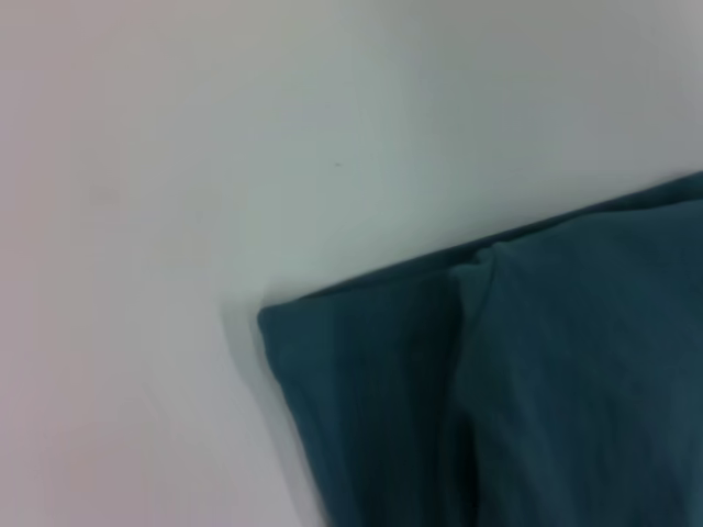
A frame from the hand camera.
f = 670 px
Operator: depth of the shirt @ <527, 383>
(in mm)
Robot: 198 millimetres, roughly.
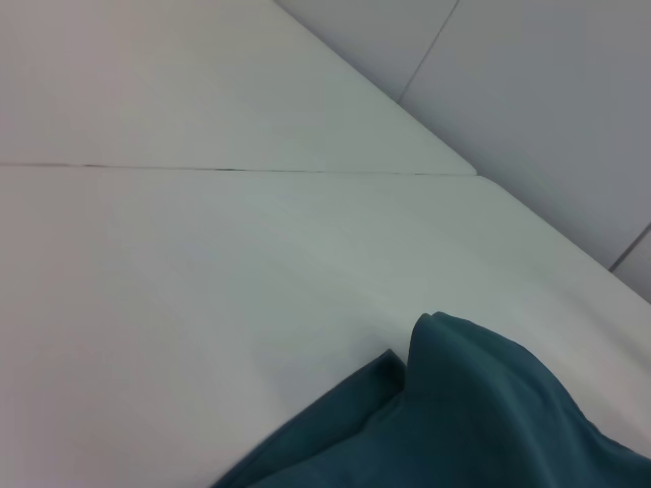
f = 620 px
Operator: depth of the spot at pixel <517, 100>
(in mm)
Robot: 835 millimetres, roughly.
